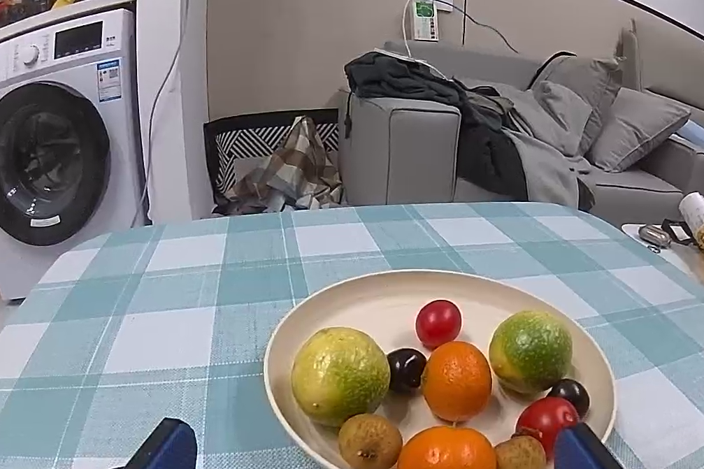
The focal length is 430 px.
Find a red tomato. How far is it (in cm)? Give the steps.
Pixel: (439, 322)
Opposite edges: (416, 334), (460, 311)
Span in pixels = √((460 - 416)² + (334 - 311)²) = 50 px
True span ≈ 3.1 cm
Distance from the camera = focal length × true span / span in pixels = 430 × 3.1 / 50 = 26.7 cm
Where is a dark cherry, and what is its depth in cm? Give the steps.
Pixel: (405, 371)
Opposite edges: (407, 348), (407, 394)
Span in pixels = 394 - 348 = 46 px
True span ≈ 2.5 cm
Distance from the camera = focal length × true span / span in pixels = 430 × 2.5 / 46 = 23.4 cm
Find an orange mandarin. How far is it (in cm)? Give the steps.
Pixel: (456, 381)
Opposite edges: (438, 347), (475, 416)
Span in pixels = √((475 - 438)² + (416 - 347)²) = 78 px
True span ≈ 3.9 cm
Distance from the camera = focal length × true span / span in pixels = 430 × 3.9 / 78 = 21.5 cm
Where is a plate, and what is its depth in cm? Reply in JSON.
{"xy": [317, 308], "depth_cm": 27.6}
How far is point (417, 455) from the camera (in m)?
0.158
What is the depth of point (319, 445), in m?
0.199
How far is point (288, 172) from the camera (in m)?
1.480
